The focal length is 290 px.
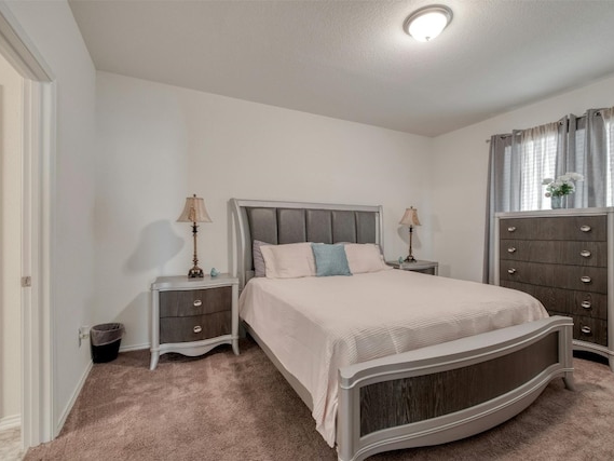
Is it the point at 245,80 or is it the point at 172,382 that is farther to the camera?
the point at 245,80

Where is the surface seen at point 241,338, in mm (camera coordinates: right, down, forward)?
(-689, 1141, 3117)

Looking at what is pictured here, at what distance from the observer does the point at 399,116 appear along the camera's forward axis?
3.74 meters

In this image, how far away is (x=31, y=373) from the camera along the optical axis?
5.23ft

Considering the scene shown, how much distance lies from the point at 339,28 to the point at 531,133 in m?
2.59

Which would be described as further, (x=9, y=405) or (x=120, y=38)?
(x=120, y=38)

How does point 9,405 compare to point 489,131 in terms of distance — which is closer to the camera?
point 9,405

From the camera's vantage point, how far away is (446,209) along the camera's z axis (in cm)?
438

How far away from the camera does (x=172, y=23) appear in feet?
6.95

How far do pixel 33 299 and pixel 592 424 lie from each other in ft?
10.5

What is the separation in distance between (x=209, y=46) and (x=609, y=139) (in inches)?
145

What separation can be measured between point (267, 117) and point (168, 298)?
223 centimetres

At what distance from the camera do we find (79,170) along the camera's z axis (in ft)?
7.16

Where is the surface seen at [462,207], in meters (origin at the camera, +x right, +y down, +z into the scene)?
(2.24, -0.32, 4.14)

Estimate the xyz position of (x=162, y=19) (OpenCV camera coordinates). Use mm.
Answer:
(-1010, -1477, 2088)

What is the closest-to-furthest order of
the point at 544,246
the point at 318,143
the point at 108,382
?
the point at 108,382 < the point at 544,246 < the point at 318,143

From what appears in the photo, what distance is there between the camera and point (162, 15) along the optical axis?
6.71 feet

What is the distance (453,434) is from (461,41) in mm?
2606

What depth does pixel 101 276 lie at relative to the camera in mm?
2744

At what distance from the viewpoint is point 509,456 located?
1426 millimetres

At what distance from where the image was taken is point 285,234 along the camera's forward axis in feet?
10.7

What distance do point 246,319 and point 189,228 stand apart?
1.11 meters

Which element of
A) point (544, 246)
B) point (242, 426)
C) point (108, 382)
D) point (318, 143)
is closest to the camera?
point (242, 426)
